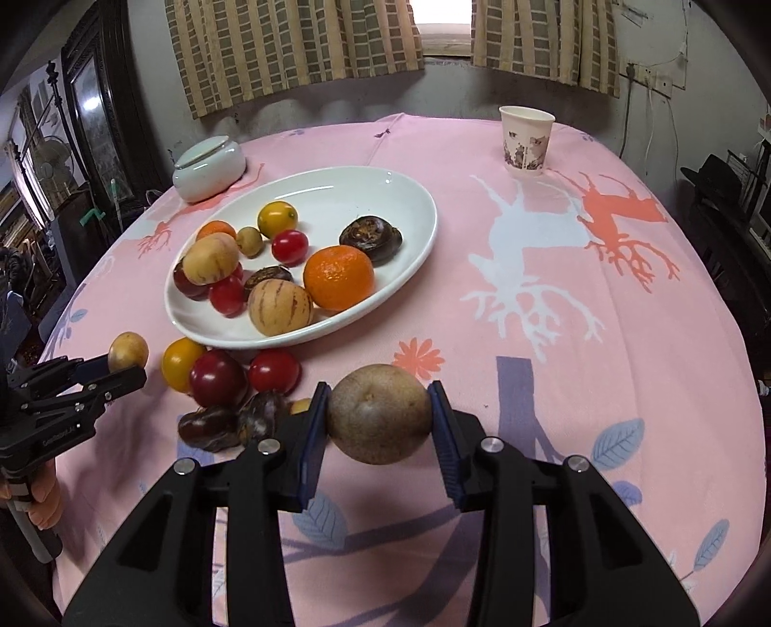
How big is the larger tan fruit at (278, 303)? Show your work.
Physical span ~ 3.2 cm
Opposite edges: (273, 279), (286, 332)
Apparent span = sqrt((286 - 273)**2 + (332 - 279)**2) = 55 px
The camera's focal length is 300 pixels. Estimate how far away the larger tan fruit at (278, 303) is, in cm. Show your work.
Distance = focal length * physical span / apparent span = 300 * 3.2 / 55 = 17.5 cm
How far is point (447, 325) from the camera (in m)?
0.197
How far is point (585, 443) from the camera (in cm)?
12.9
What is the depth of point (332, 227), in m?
0.278
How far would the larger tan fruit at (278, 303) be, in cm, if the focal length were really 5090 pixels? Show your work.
Distance = focal length * physical span / apparent span = 5090 * 3.2 / 55 = 296.1 cm
